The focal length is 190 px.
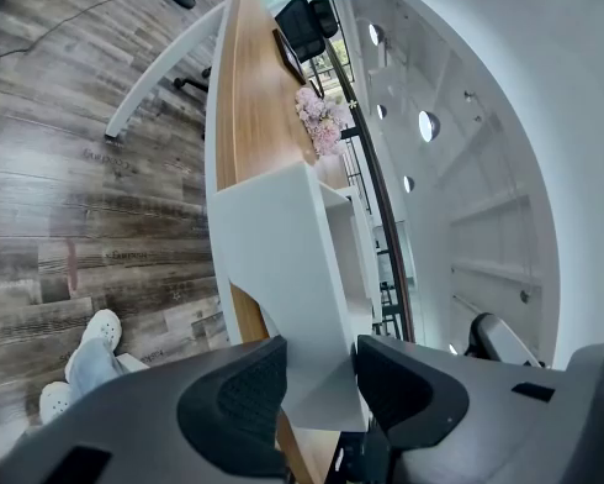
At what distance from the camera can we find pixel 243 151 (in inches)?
6.37

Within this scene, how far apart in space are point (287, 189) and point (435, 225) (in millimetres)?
6433

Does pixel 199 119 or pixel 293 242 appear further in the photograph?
pixel 199 119

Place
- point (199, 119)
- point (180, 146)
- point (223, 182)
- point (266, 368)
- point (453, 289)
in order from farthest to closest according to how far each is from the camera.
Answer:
point (453, 289), point (199, 119), point (180, 146), point (223, 182), point (266, 368)

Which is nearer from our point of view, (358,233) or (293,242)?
(293,242)

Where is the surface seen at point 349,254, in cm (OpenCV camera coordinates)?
(5.9, 1.6, 22.6)

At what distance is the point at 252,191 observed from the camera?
0.297ft

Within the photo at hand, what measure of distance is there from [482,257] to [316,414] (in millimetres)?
5479

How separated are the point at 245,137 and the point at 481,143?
4695mm

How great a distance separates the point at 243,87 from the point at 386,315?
1.297m

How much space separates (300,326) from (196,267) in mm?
963

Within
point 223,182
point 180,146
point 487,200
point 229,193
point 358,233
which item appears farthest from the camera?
point 487,200

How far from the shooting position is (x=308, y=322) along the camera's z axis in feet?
0.296

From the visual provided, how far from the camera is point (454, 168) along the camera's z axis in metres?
3.768

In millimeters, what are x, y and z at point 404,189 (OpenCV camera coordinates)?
(3395, -1788, 5573)

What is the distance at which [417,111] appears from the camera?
4.277 metres

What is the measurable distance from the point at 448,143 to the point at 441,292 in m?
4.535

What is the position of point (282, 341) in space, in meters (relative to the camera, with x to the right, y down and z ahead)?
(-0.011, 0.052, 0.091)

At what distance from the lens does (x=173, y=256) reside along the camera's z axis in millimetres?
777

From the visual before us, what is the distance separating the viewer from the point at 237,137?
15.6 centimetres

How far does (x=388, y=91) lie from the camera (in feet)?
15.108

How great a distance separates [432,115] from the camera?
91.40 inches
